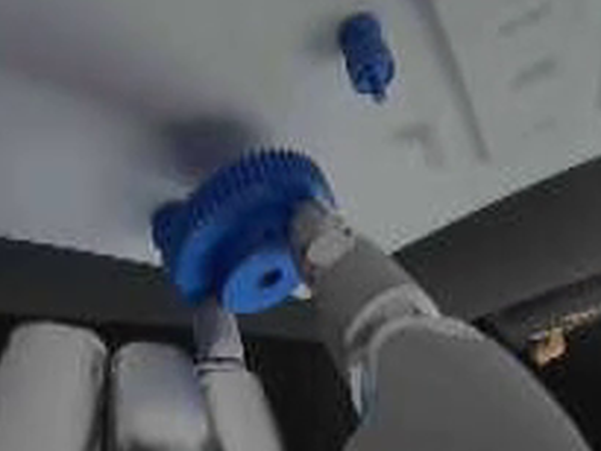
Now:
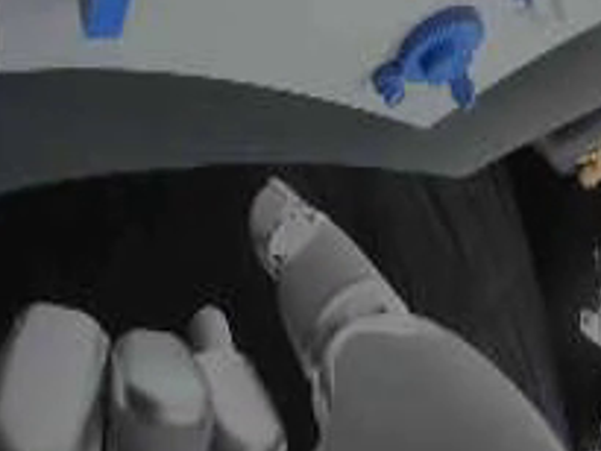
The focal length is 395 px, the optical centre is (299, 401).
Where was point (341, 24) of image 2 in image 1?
[26, 147]
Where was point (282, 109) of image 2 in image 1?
[37, 264]
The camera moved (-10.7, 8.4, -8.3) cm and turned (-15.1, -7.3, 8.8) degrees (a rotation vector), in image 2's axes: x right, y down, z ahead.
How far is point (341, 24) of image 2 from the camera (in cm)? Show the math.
Same point in image 1: (26, 147)
Lens distortion: too large to triangulate
Estimated depth ≈ 17.2 cm
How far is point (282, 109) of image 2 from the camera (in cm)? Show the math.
Same point in image 1: (37, 264)
Lens distortion: too large to triangulate
Estimated depth ≈ 24.7 cm
